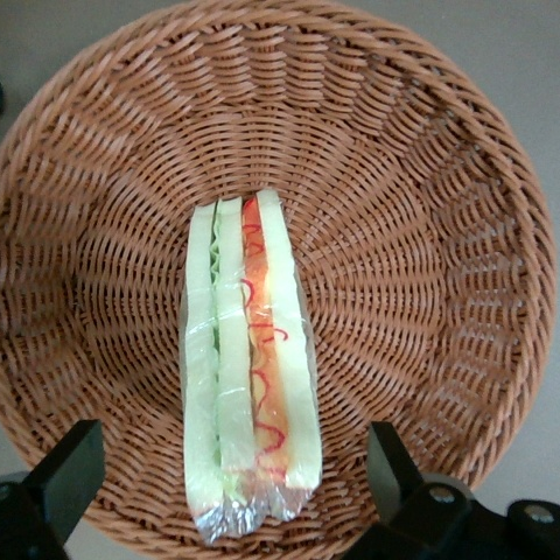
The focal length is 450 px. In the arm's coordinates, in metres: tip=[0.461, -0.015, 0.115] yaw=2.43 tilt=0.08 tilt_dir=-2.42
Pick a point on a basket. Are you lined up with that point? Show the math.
Basket: pixel (317, 102)
Spot straight below the gripper: (239, 430)
Error right in the picture ≈ 0.040 m
Error up in the picture ≈ 0.144 m
Picture right, in the arm's axes = (cos(yaw), sin(yaw)) = (cos(2.43), sin(2.43)) = (-0.757, 0.653)
Picture up, in the arm's axes = (-sin(yaw), cos(yaw)) = (-0.653, -0.757)
Move = error right × picture right + error up × picture up = 0.040 × (-0.757, 0.653) + 0.144 × (-0.653, -0.757) = (-0.124, -0.083) m
New position = tip + move = (0.461, -0.015) + (-0.124, -0.083) = (0.337, -0.098) m
Distance to move = √((-0.124)² + (-0.083)²) = 0.149 m
Lined up (within 0.02 m)? 0.149 ≥ 0.02, so no
